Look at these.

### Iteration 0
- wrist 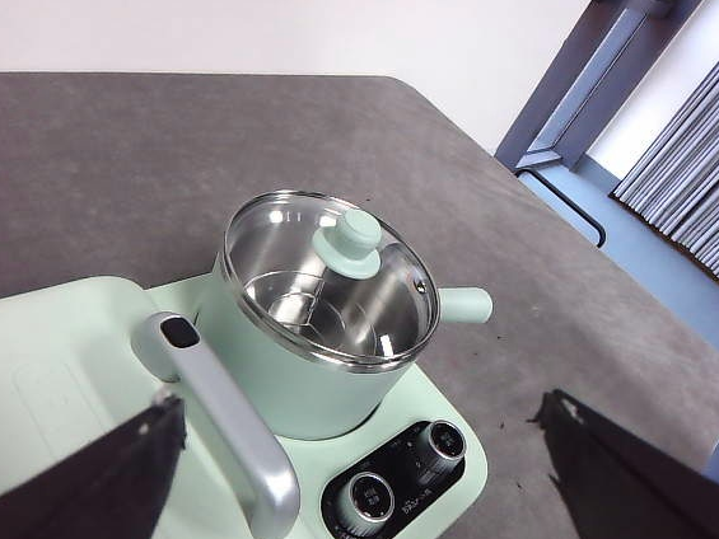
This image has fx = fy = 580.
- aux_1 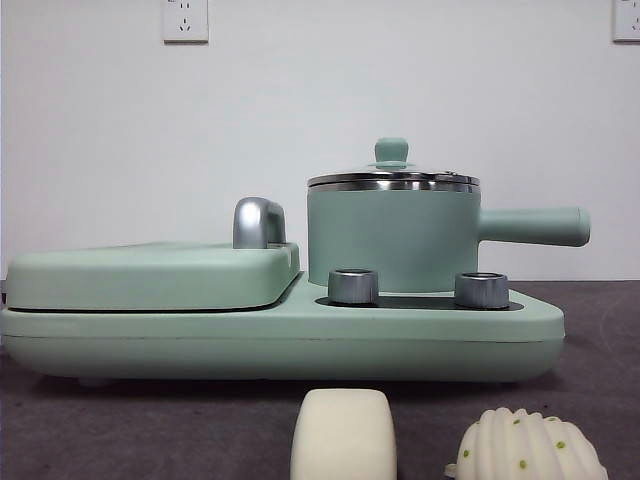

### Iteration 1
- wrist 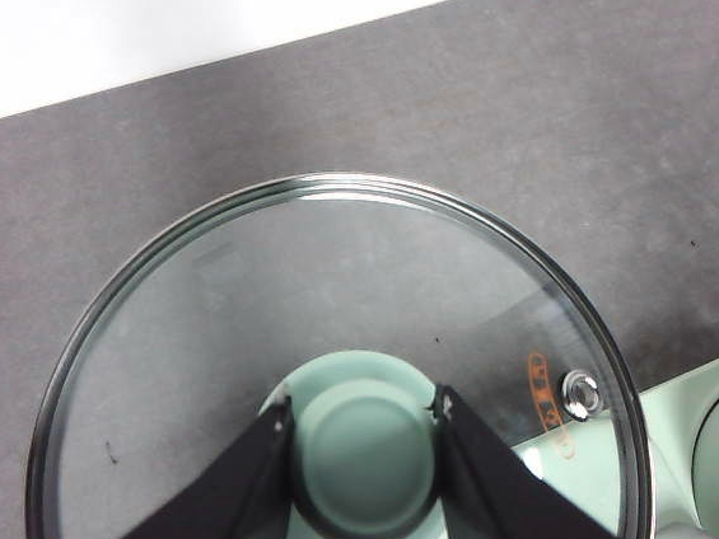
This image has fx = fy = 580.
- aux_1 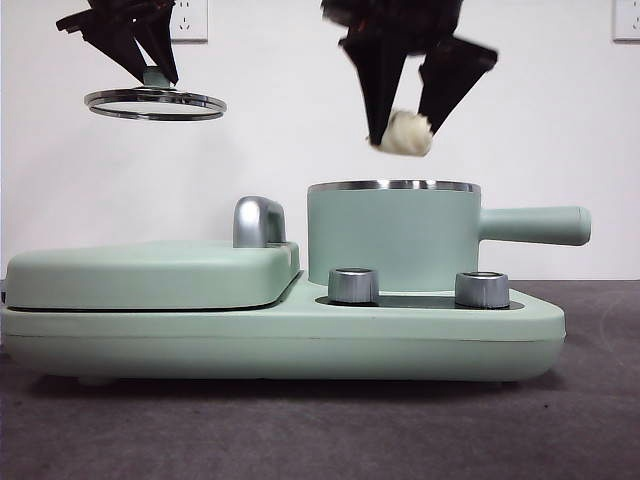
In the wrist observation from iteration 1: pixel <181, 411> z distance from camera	396 mm
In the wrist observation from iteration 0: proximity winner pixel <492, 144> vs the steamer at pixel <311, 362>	the steamer at pixel <311, 362>
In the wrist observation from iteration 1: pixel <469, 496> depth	90 mm
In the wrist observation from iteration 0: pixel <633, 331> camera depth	793 mm
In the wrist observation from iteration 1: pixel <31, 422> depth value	385 mm
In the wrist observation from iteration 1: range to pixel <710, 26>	547 mm
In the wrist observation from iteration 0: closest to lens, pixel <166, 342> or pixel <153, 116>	pixel <166, 342>
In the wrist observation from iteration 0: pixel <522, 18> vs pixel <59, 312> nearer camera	pixel <59, 312>
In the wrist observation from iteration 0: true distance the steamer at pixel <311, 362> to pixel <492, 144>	1350 mm
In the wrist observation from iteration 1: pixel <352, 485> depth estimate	104 mm
